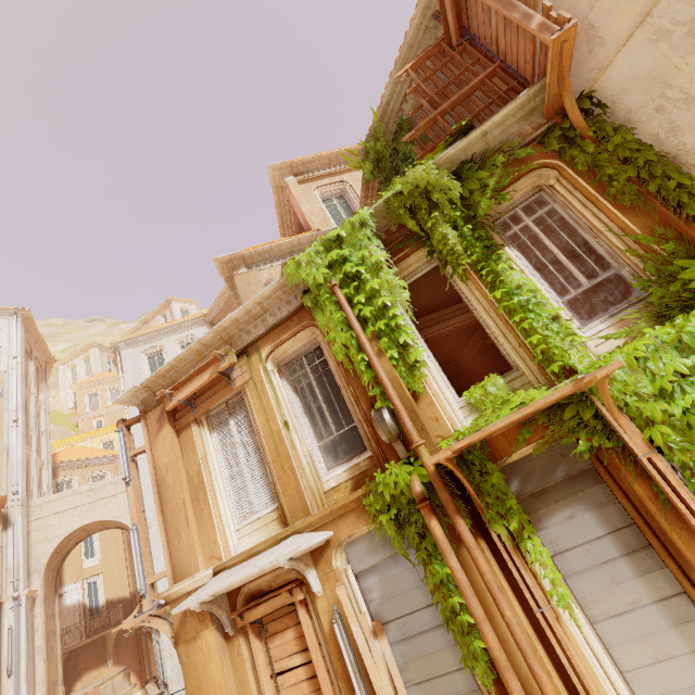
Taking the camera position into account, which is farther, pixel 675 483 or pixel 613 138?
pixel 613 138

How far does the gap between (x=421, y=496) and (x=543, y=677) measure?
2.30 meters

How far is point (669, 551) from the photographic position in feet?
14.5

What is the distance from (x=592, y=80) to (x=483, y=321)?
14.1 feet

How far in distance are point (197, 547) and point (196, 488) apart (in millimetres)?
1176

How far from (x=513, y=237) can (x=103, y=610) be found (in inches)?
1327

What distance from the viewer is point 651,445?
174 inches

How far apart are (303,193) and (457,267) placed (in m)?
9.50

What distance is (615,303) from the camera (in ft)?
35.8

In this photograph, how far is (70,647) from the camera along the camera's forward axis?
2077cm

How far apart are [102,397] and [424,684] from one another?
156 ft

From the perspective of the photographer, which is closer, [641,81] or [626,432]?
[626,432]

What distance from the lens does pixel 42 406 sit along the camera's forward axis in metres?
23.9

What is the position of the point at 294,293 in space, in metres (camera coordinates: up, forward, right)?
(1.17, 7.59, -1.15)

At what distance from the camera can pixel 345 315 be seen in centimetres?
643

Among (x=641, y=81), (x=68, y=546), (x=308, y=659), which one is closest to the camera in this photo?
(x=641, y=81)

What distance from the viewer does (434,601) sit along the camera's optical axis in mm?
4969

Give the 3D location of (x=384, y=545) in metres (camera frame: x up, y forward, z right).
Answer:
(-3.32, 5.82, 0.63)

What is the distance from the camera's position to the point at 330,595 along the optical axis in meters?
5.85

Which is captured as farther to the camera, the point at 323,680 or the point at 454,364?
the point at 454,364

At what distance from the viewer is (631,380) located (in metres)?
4.61

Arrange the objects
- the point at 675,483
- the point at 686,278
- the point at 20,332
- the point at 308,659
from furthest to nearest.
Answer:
the point at 20,332 → the point at 308,659 → the point at 686,278 → the point at 675,483

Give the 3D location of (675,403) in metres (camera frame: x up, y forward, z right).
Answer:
(-0.71, 4.39, 4.15)
